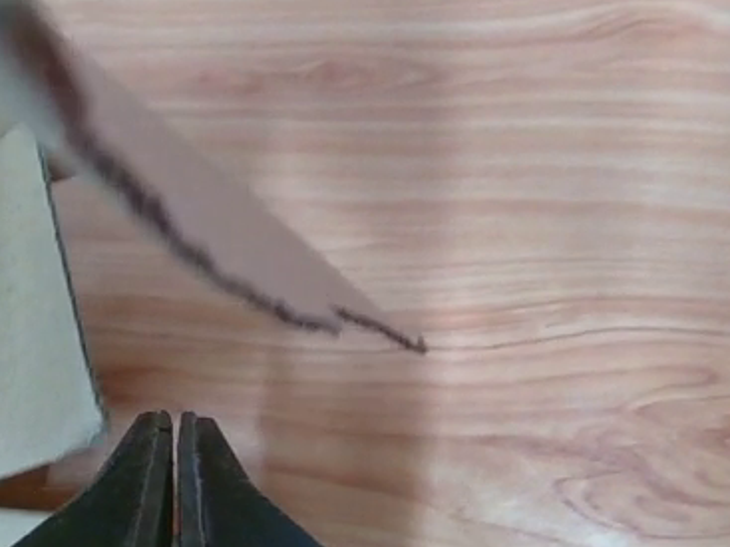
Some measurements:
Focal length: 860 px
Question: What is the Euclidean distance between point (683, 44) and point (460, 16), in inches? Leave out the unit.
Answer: 1.7

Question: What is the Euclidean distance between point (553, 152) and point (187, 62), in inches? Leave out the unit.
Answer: 3.3

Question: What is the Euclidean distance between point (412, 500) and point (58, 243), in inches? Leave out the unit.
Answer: 3.7

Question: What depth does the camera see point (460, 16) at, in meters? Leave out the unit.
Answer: 0.196

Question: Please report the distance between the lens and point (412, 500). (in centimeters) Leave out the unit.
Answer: 18.1

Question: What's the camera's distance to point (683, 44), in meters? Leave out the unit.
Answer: 0.192

